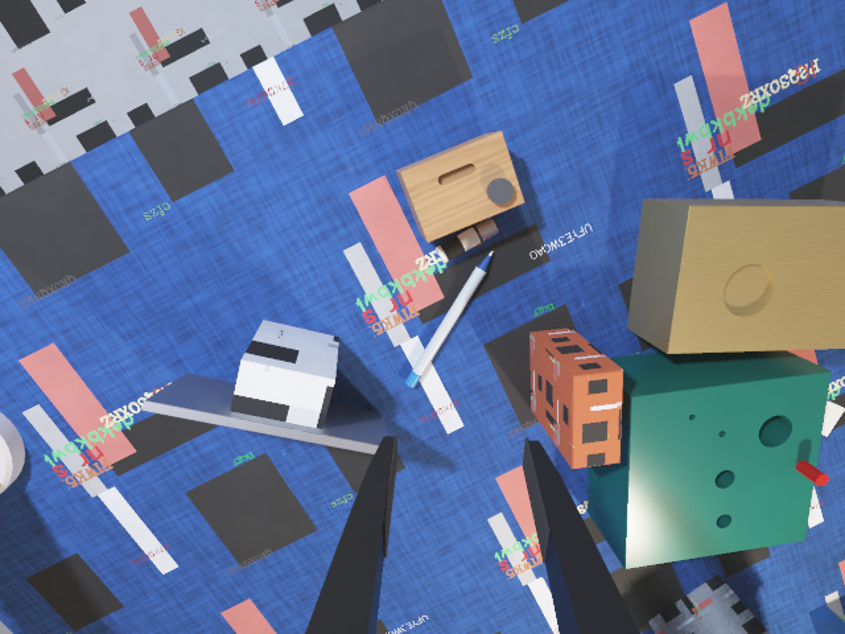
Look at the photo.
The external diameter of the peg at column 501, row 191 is 0.7 inches.
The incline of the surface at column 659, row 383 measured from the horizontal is 90°.
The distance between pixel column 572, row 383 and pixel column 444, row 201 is 6.1 inches.
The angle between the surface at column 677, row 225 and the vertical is 0°.
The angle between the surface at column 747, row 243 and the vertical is 90°.
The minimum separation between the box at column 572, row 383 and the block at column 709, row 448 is 0.7 inches.
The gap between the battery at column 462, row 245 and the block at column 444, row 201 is 0.3 inches.
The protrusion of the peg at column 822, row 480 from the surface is 0.8 inches.
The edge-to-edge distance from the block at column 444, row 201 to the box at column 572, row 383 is 4.5 inches.
